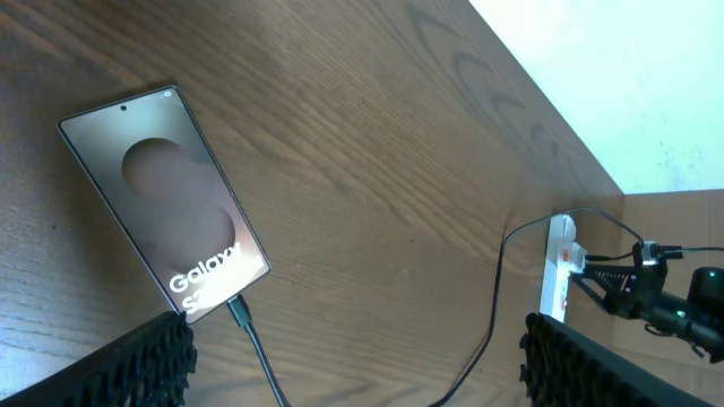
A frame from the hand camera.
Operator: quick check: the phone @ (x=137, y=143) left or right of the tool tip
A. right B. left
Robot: B. left
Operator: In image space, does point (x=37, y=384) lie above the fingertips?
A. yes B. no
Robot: B. no
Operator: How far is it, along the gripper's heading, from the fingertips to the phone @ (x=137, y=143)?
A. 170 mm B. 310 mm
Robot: A. 170 mm
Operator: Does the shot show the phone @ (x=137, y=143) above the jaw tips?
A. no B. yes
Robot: B. yes
